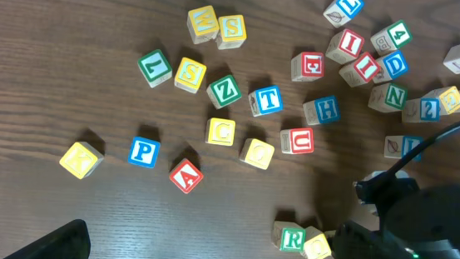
[request] Grasp planning: width of the blue block at (x=144, y=148)?
[reply] 1.2 inches
[request] 0.53 inches: is the yellow block at (x=221, y=127) wider than that?
[reply] yes
[request] depth of the yellow block at (x=221, y=127)
[reply] 12.6 inches
[request] Depth reading at the blue block at (x=144, y=148)?
[reply] 12.1 inches
